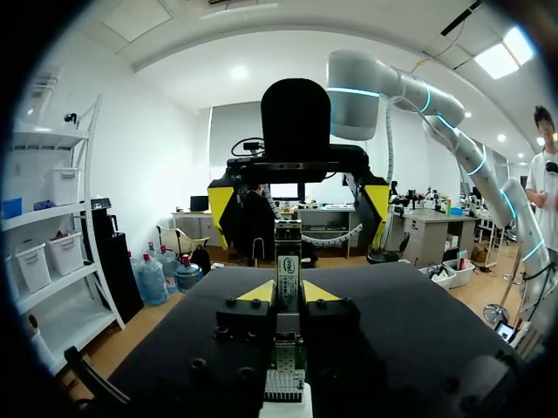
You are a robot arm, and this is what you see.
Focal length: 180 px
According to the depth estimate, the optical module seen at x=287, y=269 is 0.3 feet from the camera.
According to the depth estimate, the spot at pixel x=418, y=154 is 8.3 feet from the camera.
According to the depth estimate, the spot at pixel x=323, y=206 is 8.4 feet from the camera.
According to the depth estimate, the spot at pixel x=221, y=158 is 9.4 feet from the camera.
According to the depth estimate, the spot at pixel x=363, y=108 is 0.8 feet from the camera.
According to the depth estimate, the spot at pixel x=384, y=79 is 0.7 feet from the camera.
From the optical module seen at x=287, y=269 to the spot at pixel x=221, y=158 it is 10.3 feet.
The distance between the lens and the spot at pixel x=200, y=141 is 9.3 feet.
